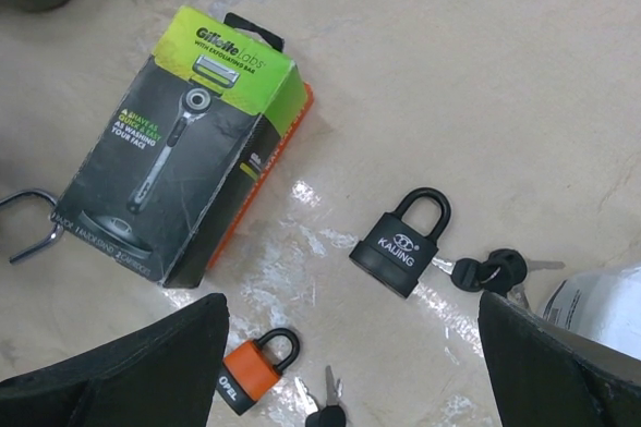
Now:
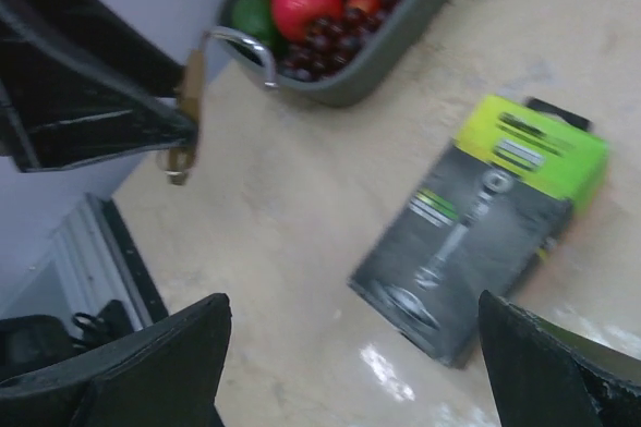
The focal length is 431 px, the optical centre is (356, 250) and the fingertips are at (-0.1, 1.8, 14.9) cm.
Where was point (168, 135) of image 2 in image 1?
out of view
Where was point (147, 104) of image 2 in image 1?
out of view
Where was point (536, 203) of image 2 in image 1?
[235, 120]
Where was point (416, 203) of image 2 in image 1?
[118, 125]
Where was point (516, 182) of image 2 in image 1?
[214, 100]
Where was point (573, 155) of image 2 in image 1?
[264, 71]
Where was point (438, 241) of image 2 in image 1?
[145, 163]
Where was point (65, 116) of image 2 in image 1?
out of view
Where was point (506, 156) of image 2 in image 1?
[204, 73]
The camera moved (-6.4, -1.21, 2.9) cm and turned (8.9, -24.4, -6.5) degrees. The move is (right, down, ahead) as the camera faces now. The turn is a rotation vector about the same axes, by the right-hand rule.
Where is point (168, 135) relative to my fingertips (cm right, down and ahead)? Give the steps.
In image 1: out of view, so can't triangulate
Depth ≈ 23.5 cm
Right of the camera ≈ -10.4 cm
Down from the camera ≈ -6.3 cm
From the fingertips = (right, down, depth) - fingertips = (-10.4, -6.3, 23.5) - (-0.1, 1.8, 14.9) = (-10.3, -8.1, 8.6) cm
Between the fingers? no
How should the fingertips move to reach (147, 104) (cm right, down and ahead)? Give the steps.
In image 1: out of view, so can't triangulate
Depth ≈ 21.9 cm
Right of the camera ≈ -10.8 cm
Down from the camera ≈ -7.6 cm
From the fingertips = (right, down, depth) - fingertips = (-10.8, -7.6, 21.9) - (-0.1, 1.8, 14.9) = (-10.7, -9.4, 7.0) cm
Between the fingers? no
